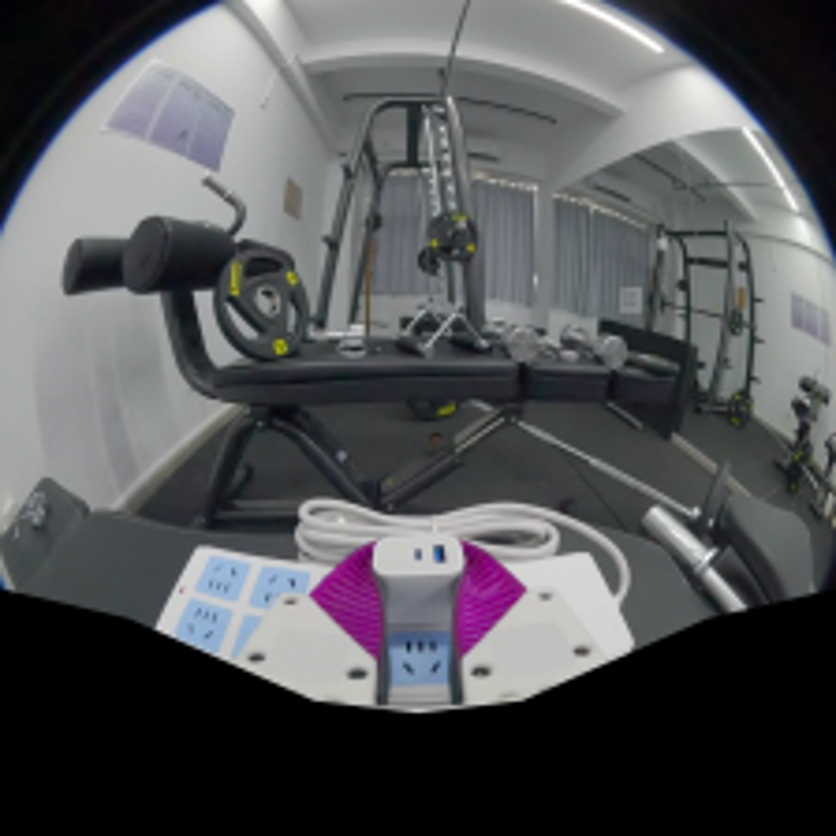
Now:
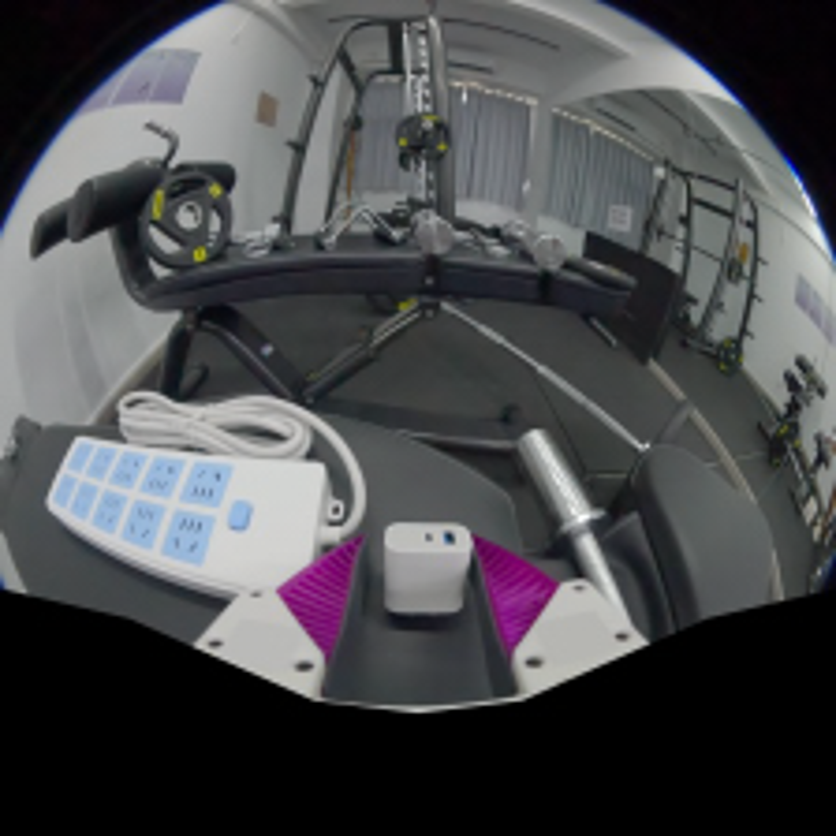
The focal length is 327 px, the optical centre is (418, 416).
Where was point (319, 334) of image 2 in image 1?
[364, 440]
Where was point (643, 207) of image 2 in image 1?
[644, 281]
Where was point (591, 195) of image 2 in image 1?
[595, 280]
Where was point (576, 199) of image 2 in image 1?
[582, 286]
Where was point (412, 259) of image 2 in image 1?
[508, 367]
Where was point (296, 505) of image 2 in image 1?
[588, 588]
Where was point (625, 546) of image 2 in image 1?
[729, 569]
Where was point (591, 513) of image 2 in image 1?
[709, 553]
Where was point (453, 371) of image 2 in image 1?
[503, 472]
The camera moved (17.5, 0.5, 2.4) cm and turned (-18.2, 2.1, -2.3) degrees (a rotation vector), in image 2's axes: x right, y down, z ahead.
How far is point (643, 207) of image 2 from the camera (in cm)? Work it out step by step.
Same point in image 1: (644, 281)
Lens distortion: too large to triangulate
Depth: about 331.4 cm
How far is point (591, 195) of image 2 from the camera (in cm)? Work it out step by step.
Same point in image 1: (595, 280)
Lens distortion: too large to triangulate
Depth: about 335.3 cm
